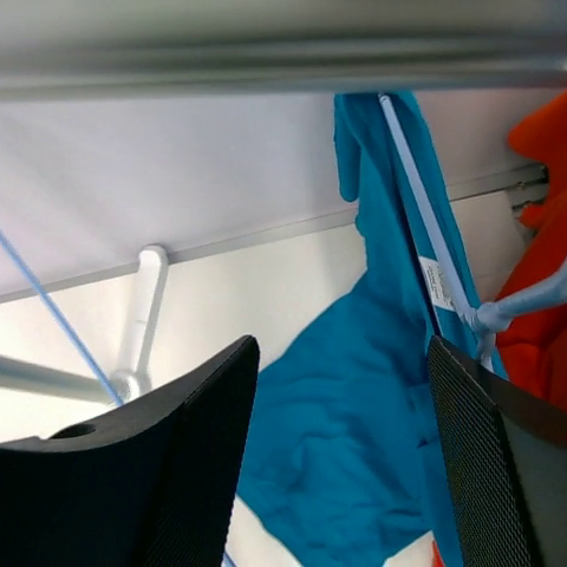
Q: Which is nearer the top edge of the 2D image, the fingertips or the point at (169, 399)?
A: the fingertips
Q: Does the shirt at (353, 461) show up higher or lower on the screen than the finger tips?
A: lower
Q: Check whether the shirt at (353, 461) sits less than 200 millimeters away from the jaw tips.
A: no
